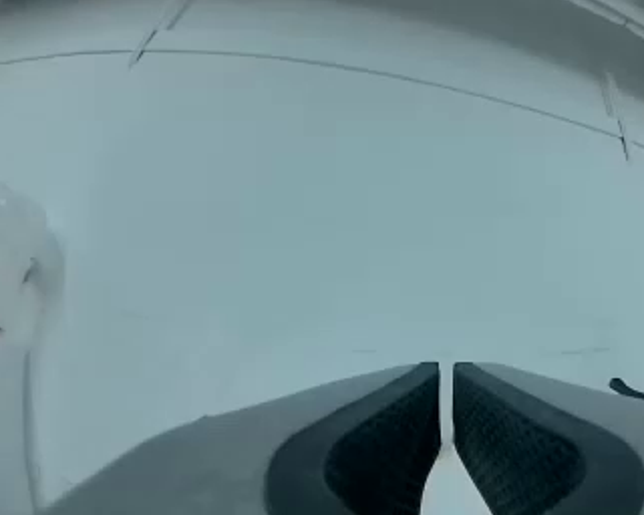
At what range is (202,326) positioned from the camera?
0.999 metres

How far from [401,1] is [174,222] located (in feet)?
4.957

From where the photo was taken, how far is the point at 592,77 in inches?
41.64

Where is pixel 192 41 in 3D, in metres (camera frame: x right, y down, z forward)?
(-0.680, -0.958, 1.263)

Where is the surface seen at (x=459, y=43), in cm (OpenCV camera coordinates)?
(60.7, -106.5, 115.8)

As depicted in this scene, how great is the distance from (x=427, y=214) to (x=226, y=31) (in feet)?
4.155

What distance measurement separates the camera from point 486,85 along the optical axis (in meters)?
1.089

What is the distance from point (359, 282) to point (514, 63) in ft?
4.371

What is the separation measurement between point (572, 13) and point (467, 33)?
35.71 inches

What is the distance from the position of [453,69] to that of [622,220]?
1.075 metres

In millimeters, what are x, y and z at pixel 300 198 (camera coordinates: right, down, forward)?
(-76, -199, 1054)

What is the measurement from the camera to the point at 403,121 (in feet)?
3.549

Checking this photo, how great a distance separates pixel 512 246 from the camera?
0.937 metres

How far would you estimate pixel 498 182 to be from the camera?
99.3 centimetres

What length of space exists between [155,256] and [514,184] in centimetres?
132.9

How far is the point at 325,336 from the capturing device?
0.952 metres

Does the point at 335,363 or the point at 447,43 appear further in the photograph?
the point at 447,43

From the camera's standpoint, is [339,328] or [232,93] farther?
[232,93]

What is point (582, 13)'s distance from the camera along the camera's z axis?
103.5 centimetres

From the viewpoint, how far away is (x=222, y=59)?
48.32 inches

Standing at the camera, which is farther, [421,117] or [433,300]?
[421,117]
